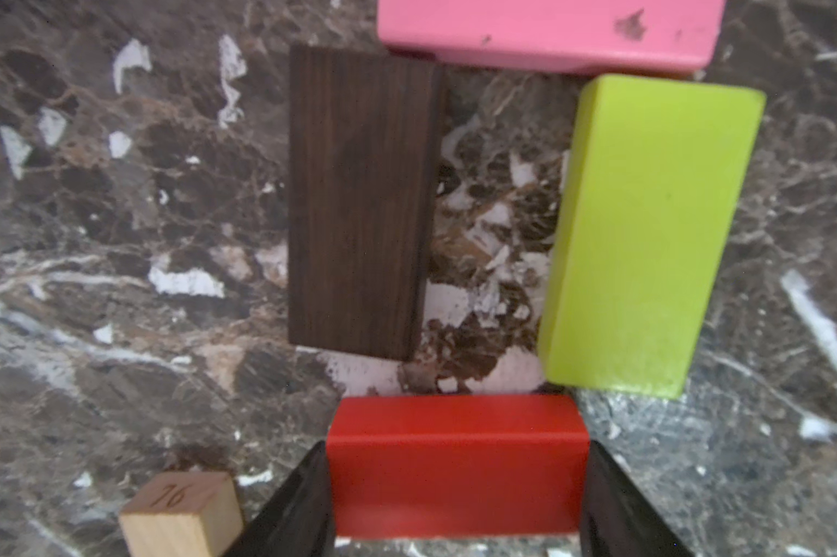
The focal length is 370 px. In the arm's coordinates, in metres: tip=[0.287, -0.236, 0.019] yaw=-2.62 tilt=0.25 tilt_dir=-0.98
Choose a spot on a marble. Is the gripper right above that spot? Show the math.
Marble: pixel (812, 466)
Where the gripper would land: (458, 459)
Gap right in the image ≈ 0.096 m
Gap up in the image ≈ -0.004 m
Image right, in the arm's axes = (cos(yaw), sin(yaw)) = (cos(-2.62), sin(-2.62)) = (-0.867, -0.498)
Image up, in the arm's axes = (-sin(yaw), cos(yaw)) = (0.498, -0.867)
Move = gap right * image right + gap up * image up = 0.096 * (-0.867, -0.498) + (-0.004) * (0.498, -0.867) = (-0.085, -0.044) m
Goal = tip + move = (0.287, -0.236) + (-0.085, -0.044) = (0.202, -0.280) m
Length of the move = sqrt((-0.085)^2 + (-0.044)^2) = 0.096 m
Lined up (within 0.02 m)? 0.096 >= 0.02, so no
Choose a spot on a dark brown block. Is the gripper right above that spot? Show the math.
Dark brown block: pixel (366, 101)
Where the gripper would land: (458, 459)
Gap right in the image ≈ -0.017 m
Gap up in the image ≈ 0.081 m
Image right, in the arm's axes = (cos(yaw), sin(yaw)) = (cos(-2.62), sin(-2.62)) = (-0.867, -0.498)
Image up, in the arm's axes = (-sin(yaw), cos(yaw)) = (0.498, -0.867)
Move = gap right * image right + gap up * image up = -0.017 * (-0.867, -0.498) + 0.081 * (0.498, -0.867) = (0.055, -0.062) m
Goal = tip + move = (0.287, -0.236) + (0.055, -0.062) = (0.342, -0.298) m
Length of the move = sqrt(0.055^2 + (-0.062)^2) = 0.083 m
Lined up (within 0.02 m)? 0.083 >= 0.02, so no
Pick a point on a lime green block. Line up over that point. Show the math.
Lime green block: pixel (663, 135)
Where the gripper would land: (458, 459)
Gap right in the image ≈ 0.038 m
Gap up in the image ≈ 0.075 m
Image right, in the arm's axes = (cos(yaw), sin(yaw)) = (cos(-2.62), sin(-2.62)) = (-0.867, -0.498)
Image up, in the arm's axes = (-sin(yaw), cos(yaw)) = (0.498, -0.867)
Move = gap right * image right + gap up * image up = 0.038 * (-0.867, -0.498) + 0.075 * (0.498, -0.867) = (0.004, -0.084) m
Goal = tip + move = (0.287, -0.236) + (0.004, -0.084) = (0.291, -0.320) m
Length of the move = sqrt(0.004^2 + (-0.084)^2) = 0.084 m
Lined up before moving (within 0.02 m)? 0.084 >= 0.02, so no
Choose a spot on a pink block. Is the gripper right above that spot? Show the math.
Pink block: pixel (591, 1)
Where the gripper would land: (458, 459)
Gap right in the image ≈ 0.024 m
Gap up in the image ≈ 0.096 m
Image right, in the arm's axes = (cos(yaw), sin(yaw)) = (cos(-2.62), sin(-2.62)) = (-0.867, -0.498)
Image up, in the arm's axes = (-sin(yaw), cos(yaw)) = (0.498, -0.867)
Move = gap right * image right + gap up * image up = 0.024 * (-0.867, -0.498) + 0.096 * (0.498, -0.867) = (0.027, -0.095) m
Goal = tip + move = (0.287, -0.236) + (0.027, -0.095) = (0.314, -0.331) m
Length of the move = sqrt(0.027^2 + (-0.095)^2) = 0.099 m
Lined up (within 0.02 m)? 0.099 >= 0.02, so no
